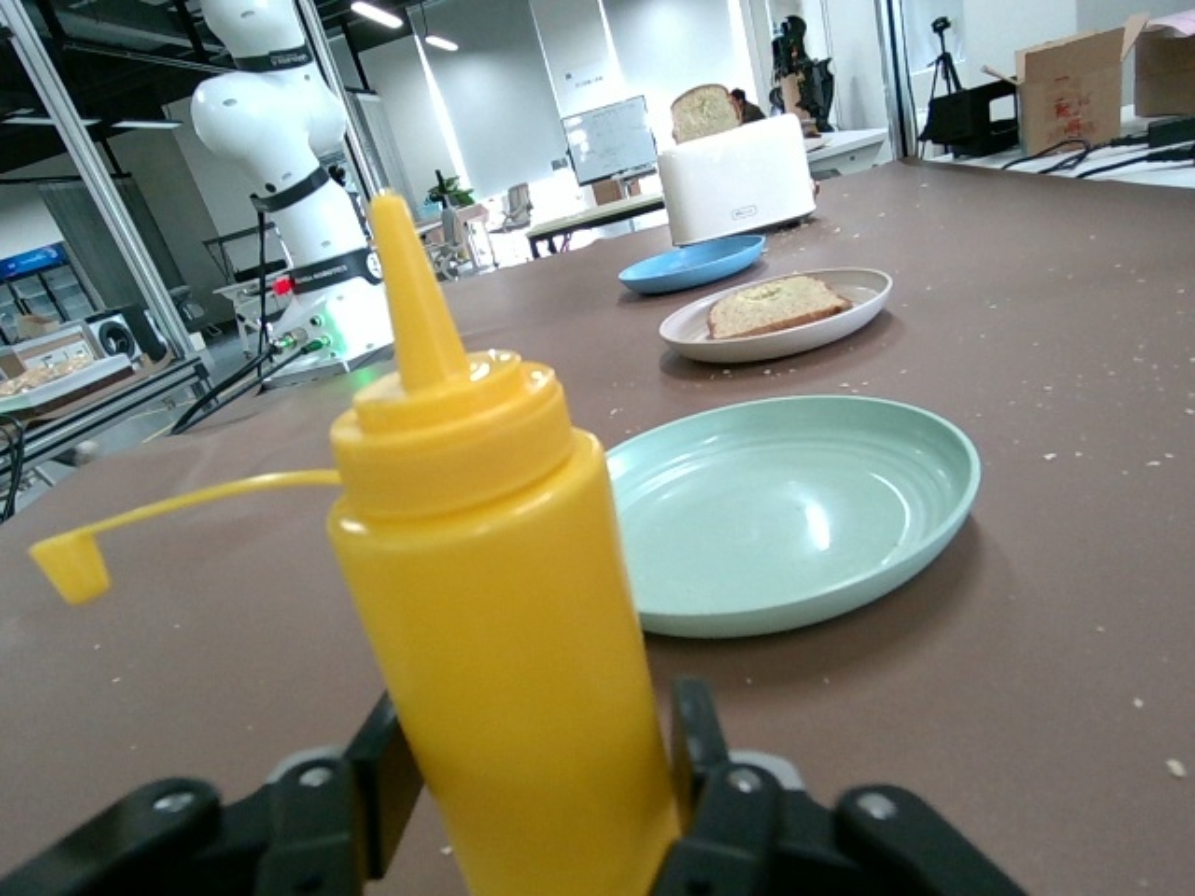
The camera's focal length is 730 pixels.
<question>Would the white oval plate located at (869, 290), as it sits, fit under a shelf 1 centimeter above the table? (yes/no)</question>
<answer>no</answer>
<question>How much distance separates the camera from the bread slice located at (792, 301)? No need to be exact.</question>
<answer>62 centimeters</answer>
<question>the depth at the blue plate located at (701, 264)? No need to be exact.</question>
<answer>102 centimeters</answer>
